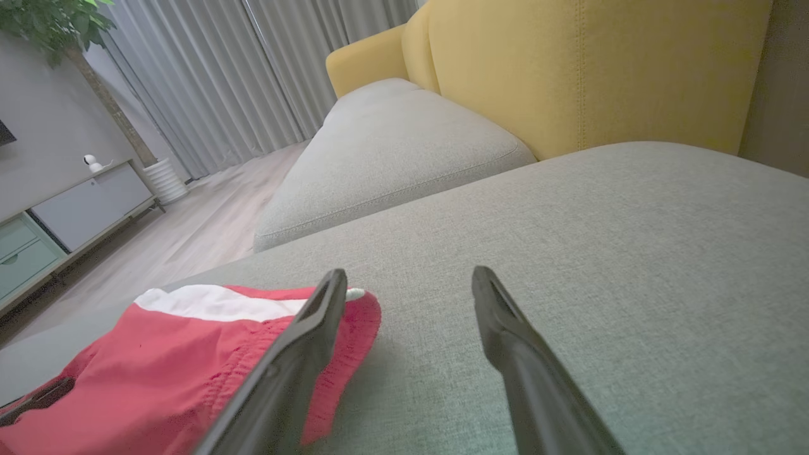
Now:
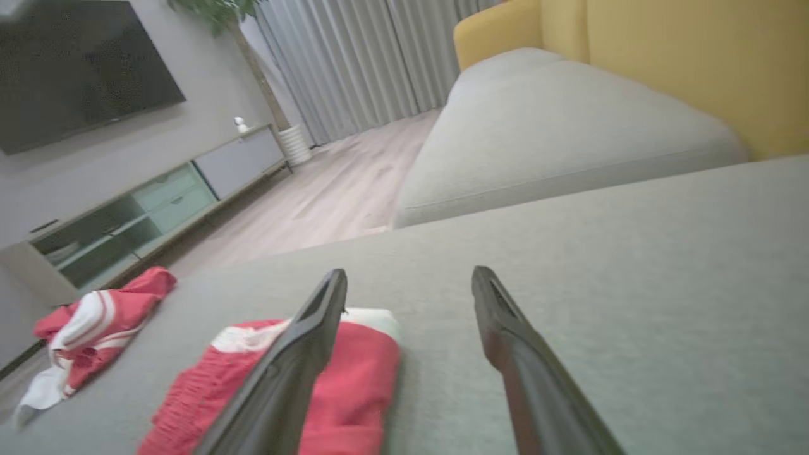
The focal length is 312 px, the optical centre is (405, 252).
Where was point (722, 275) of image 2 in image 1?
[460, 259]
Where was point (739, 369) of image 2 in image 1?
[450, 329]
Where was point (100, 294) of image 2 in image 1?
out of view
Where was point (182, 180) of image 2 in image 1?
[16, 234]
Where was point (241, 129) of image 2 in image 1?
[94, 168]
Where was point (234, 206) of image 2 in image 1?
[92, 258]
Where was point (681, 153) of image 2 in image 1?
[484, 165]
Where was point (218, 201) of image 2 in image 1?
[69, 254]
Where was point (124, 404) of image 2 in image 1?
out of view
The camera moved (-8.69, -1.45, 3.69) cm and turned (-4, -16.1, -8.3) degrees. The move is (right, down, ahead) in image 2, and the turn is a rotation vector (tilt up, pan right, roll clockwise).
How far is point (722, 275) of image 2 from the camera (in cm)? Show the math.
In image 1: (460, 259)
Lens distortion: too large to triangulate
Estimated depth ≈ 18.3 cm
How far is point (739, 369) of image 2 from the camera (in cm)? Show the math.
In image 1: (450, 329)
Lens distortion: too large to triangulate
Estimated depth ≈ 14.0 cm
